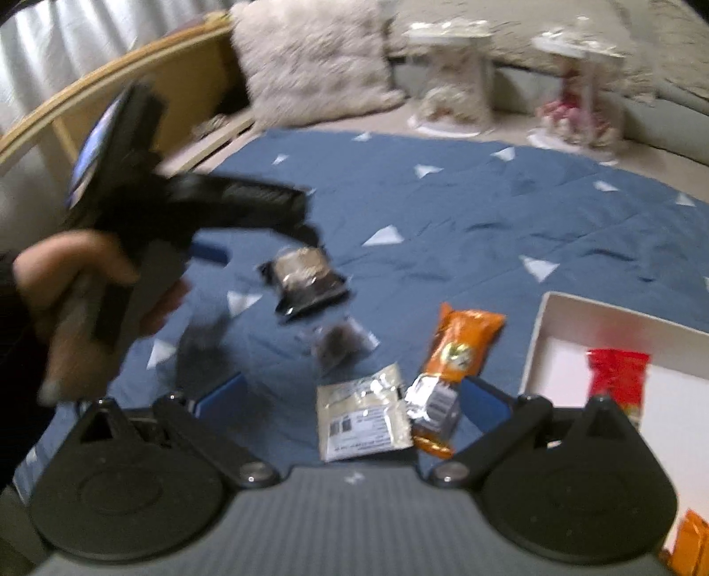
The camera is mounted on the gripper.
1. Find the depth of the spot at pixel <413, 312>. Tell me briefly.
Measured from the camera, the spot at pixel <413, 312> is 30.0 centimetres away.
2. Please report the distance between the lens and the spot at pixel <580, 188>. Tell me briefly.
From the viewpoint of this photo, the spot at pixel <580, 188> is 35.8 centimetres away.
3. the camera and the spot at pixel <581, 91> more than 75 centimetres apart?
Nope
